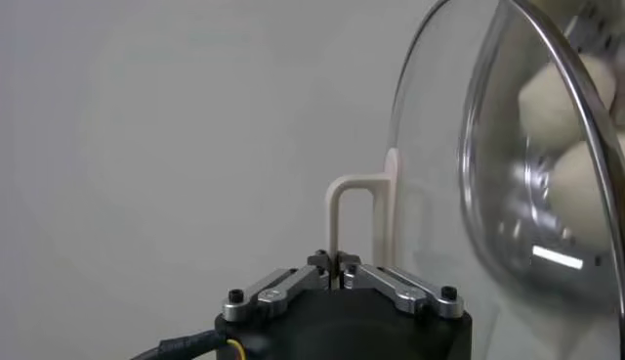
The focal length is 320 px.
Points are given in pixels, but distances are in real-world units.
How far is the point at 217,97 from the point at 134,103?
14.9 centimetres

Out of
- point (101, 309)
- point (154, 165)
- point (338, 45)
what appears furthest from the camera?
point (101, 309)

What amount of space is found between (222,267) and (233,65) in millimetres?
369

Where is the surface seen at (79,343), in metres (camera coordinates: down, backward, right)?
(0.327, -0.647, -0.481)

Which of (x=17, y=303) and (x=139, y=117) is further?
(x=17, y=303)

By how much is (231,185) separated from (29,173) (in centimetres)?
37.1

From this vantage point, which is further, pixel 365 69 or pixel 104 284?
pixel 104 284

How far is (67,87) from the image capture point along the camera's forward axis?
0.558 metres

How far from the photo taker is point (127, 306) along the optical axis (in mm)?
630

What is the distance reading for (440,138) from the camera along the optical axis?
0.549 m

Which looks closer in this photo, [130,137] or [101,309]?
[130,137]

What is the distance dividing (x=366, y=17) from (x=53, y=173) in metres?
0.623

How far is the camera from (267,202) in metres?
0.586

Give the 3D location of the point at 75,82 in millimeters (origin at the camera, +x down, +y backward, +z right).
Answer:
(-175, -556, -420)

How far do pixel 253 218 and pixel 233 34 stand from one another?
320 millimetres

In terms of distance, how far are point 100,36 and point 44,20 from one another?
0.094 metres

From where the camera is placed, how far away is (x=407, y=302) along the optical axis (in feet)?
0.500

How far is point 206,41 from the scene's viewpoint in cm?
54.2

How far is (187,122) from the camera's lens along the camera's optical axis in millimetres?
566

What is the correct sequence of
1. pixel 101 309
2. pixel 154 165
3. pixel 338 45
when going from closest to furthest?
pixel 338 45
pixel 154 165
pixel 101 309

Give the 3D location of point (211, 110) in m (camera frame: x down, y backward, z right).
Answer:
(-0.128, -0.562, -0.183)

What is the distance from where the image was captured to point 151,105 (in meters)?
0.562

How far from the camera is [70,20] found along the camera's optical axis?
53.7 centimetres
